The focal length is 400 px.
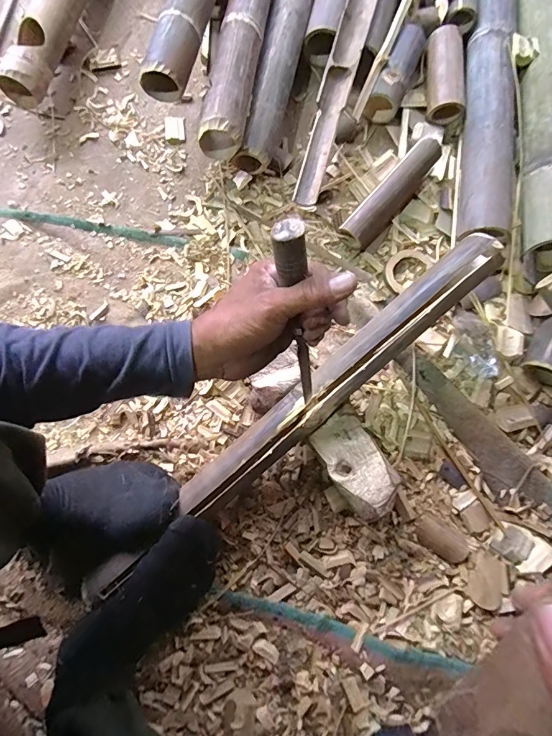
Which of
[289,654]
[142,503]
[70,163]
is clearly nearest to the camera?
[142,503]

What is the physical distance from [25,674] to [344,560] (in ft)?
1.373

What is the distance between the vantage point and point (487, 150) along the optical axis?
1.908 feet

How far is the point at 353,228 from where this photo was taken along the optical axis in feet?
1.904

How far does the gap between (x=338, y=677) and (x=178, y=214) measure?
2.185 feet

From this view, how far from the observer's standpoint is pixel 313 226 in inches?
24.28

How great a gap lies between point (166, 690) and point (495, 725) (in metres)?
0.487

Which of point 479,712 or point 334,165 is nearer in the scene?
point 479,712

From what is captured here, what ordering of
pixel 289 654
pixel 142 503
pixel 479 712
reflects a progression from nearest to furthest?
pixel 479 712, pixel 142 503, pixel 289 654

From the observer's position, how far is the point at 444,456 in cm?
58.6

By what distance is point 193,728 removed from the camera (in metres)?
0.531

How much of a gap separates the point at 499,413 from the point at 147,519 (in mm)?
486

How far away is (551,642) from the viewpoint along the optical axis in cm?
15.9

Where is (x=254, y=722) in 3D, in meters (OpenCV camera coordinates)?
(-0.029, 0.430, 0.536)

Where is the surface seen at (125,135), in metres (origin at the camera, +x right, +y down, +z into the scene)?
(-0.245, -0.378, 0.612)

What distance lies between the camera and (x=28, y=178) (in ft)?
1.940

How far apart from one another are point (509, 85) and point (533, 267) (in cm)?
27.8

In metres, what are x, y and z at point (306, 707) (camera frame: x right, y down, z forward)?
(0.035, 0.411, 0.537)

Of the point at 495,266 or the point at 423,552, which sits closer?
the point at 495,266

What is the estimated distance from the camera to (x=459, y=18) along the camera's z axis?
0.642m

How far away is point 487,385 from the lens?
0.599m

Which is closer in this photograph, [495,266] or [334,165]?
[495,266]

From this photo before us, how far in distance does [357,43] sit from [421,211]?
274 mm
